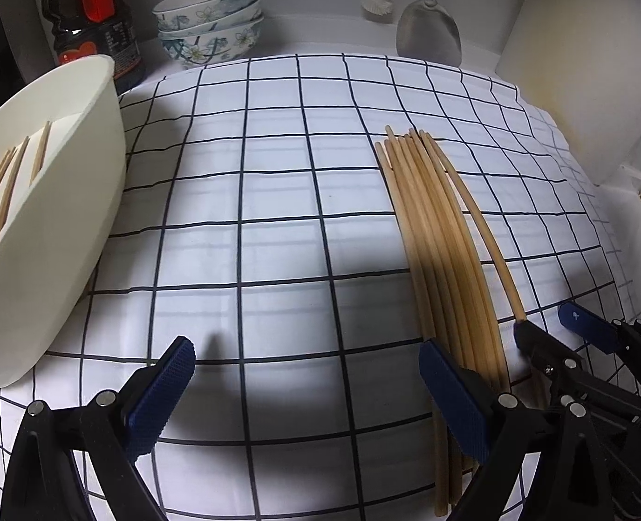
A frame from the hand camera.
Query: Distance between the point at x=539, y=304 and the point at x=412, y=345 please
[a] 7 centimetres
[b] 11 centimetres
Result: b
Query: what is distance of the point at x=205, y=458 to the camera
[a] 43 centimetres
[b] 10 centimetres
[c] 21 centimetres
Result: b
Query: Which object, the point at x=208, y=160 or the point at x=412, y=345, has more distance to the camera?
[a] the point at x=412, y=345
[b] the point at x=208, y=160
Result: b
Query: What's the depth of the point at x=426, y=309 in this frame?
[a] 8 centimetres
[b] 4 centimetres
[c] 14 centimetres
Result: c
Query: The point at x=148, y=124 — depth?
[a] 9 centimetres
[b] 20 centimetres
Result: b
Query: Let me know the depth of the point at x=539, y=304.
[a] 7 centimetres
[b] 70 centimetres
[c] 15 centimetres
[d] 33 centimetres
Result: c
